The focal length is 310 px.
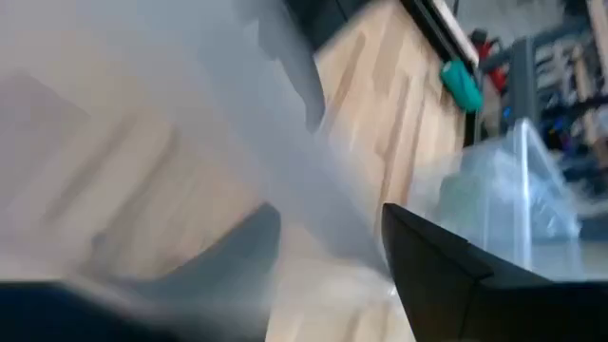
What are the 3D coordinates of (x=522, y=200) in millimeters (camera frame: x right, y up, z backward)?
(210, -29, -295)

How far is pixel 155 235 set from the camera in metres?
0.22

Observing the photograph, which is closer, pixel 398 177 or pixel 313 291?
pixel 313 291

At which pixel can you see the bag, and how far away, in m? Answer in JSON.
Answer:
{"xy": [191, 114], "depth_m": 0.259}

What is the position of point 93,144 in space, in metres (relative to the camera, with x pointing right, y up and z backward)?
(-0.143, 0.017, -0.208)

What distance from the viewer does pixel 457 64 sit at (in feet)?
1.93

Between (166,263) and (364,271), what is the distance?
0.22 meters

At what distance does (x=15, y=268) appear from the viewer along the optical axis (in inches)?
6.77

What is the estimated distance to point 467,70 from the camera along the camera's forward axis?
0.67 metres

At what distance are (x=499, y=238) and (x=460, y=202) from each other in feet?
0.26

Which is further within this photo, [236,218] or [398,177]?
[398,177]

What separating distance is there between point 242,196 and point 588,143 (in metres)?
3.44

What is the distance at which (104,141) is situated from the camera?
0.21 m

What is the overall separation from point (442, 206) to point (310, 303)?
8.28 inches

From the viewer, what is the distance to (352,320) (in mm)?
325

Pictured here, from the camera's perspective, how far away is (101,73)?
221mm

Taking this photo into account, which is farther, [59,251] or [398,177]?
[398,177]

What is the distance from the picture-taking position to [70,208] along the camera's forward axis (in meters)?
0.19
